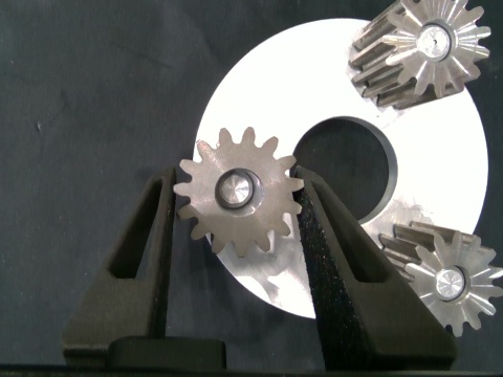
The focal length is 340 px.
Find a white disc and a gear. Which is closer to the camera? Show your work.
White disc: pixel (285, 89), depth ≈ 15.1 cm
Gear: pixel (239, 190), depth ≈ 12.0 cm
Compare the depths: 12.0 < 15.1
Answer: gear
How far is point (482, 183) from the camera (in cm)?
15.4
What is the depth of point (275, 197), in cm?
10.8
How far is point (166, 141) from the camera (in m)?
0.159
